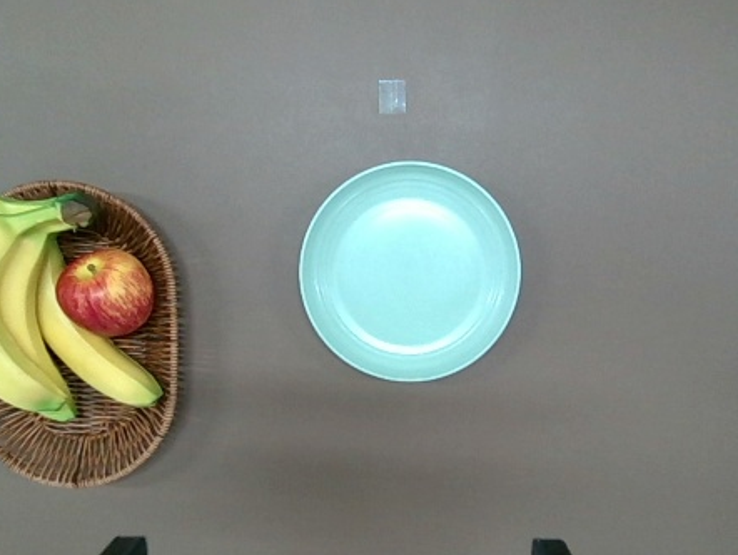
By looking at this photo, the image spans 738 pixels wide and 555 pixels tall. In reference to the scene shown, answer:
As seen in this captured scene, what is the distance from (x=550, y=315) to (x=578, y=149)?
15.4 centimetres

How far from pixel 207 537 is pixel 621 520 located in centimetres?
40.6

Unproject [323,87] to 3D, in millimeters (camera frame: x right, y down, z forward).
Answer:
(-41, -172, 598)

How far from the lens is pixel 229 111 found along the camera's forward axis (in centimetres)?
60.2

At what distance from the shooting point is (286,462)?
0.62 metres

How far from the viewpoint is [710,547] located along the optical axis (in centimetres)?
61.1

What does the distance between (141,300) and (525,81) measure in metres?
0.39

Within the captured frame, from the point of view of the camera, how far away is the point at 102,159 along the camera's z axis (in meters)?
0.61

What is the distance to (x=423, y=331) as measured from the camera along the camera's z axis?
60.1 centimetres

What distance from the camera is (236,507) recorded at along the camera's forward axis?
0.62 metres

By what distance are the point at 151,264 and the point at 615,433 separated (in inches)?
18.16

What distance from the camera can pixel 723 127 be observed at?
0.59 metres

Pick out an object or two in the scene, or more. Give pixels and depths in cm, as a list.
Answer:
- brown wicker basket (94, 443): 61.7 cm

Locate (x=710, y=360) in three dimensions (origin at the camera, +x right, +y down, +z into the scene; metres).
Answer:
(0.324, 0.078, 0.601)

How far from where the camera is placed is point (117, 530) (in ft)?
2.07
